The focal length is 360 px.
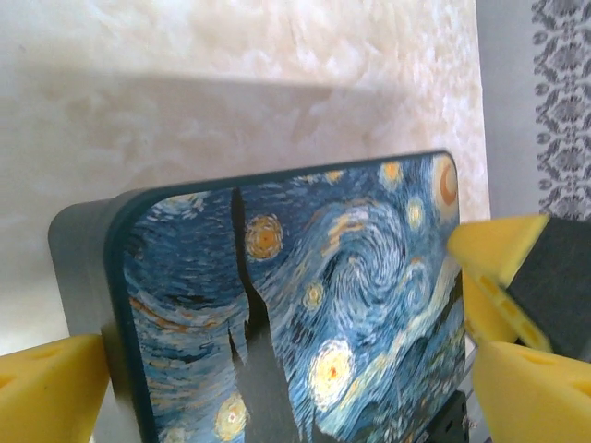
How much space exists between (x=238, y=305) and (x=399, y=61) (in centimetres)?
26.9

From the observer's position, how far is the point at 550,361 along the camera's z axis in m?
0.08

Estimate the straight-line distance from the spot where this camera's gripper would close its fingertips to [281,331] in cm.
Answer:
1.1

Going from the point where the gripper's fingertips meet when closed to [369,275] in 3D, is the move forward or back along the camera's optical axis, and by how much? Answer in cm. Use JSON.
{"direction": "forward", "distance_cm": 3.9}

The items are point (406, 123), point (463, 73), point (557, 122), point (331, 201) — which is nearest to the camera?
point (331, 201)

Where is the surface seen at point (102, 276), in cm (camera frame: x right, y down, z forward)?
(-3.9, 1.1, 7.6)

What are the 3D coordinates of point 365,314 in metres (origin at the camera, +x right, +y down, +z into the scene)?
(0.028, 0.033, 0.132)

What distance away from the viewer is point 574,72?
41.7 centimetres

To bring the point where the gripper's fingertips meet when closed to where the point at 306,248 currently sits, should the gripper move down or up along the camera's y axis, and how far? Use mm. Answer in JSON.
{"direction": "up", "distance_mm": 27}

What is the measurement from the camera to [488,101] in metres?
0.48

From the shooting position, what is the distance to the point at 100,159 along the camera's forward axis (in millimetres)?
139

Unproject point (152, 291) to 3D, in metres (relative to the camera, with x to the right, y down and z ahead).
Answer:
(-0.030, 0.015, 0.079)

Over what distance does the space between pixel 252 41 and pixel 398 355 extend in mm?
167

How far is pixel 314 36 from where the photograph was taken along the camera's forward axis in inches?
8.72

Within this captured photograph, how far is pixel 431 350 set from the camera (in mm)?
168

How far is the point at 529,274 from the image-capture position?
13.7cm

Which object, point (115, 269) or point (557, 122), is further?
point (557, 122)

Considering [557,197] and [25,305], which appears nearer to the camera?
[25,305]

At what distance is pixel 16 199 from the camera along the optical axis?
0.12 m

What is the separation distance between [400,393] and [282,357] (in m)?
0.08

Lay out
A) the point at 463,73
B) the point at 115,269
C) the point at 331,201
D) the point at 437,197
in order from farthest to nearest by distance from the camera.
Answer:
the point at 463,73 > the point at 437,197 > the point at 331,201 > the point at 115,269

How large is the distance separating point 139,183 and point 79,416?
0.303 ft

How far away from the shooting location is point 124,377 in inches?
3.20

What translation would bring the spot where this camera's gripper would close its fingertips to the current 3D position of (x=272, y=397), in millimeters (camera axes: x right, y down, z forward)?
(-6, 15, 10)

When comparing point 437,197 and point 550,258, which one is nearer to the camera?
point 550,258

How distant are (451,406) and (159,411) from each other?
0.37 metres

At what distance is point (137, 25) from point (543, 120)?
48.6 centimetres
